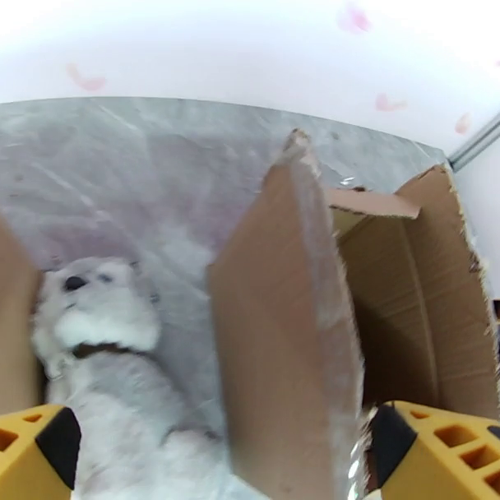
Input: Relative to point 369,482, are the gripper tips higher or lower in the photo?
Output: higher
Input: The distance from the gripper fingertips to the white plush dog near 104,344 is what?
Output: 17.8cm
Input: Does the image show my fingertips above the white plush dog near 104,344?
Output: no
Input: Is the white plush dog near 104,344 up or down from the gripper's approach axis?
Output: down
